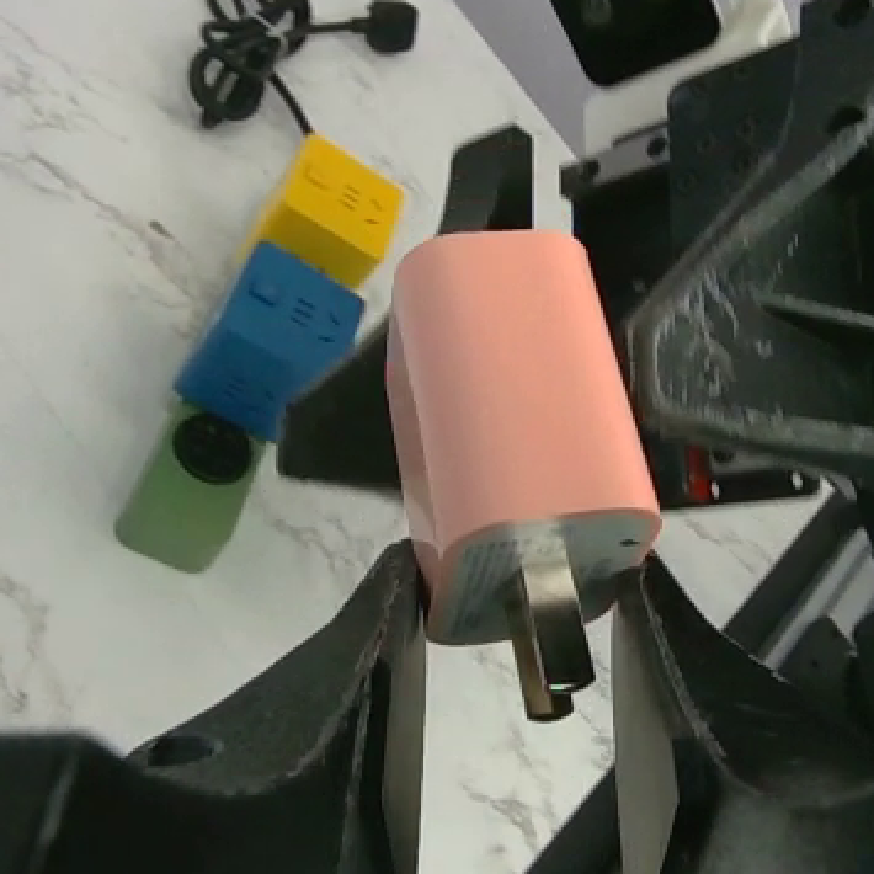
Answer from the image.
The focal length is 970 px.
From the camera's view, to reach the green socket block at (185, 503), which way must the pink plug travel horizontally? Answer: left
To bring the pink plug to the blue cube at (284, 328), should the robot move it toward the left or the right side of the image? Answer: left
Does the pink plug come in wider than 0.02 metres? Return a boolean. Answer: True
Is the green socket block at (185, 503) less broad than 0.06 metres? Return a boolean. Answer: True
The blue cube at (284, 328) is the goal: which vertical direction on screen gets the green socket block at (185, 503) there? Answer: up
